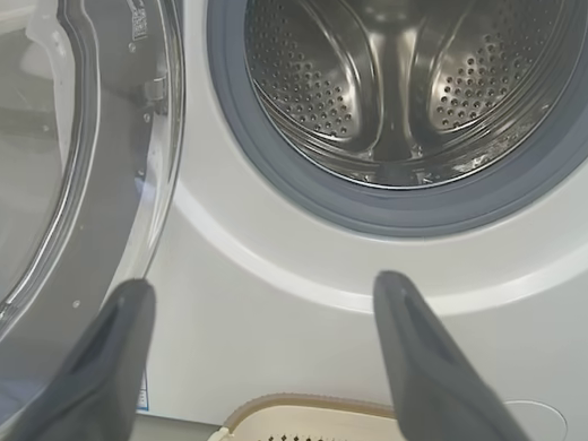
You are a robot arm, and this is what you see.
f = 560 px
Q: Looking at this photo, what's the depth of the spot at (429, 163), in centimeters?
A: About 53.0 centimeters.
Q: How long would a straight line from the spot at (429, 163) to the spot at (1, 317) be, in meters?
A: roughly 0.381 meters
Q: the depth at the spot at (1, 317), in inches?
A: Its depth is about 12.4 inches.
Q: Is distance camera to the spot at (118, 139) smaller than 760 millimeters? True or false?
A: True.
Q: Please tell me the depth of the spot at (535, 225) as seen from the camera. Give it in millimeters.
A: It's roughly 491 millimeters from the lens.
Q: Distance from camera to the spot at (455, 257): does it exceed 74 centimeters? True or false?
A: False.
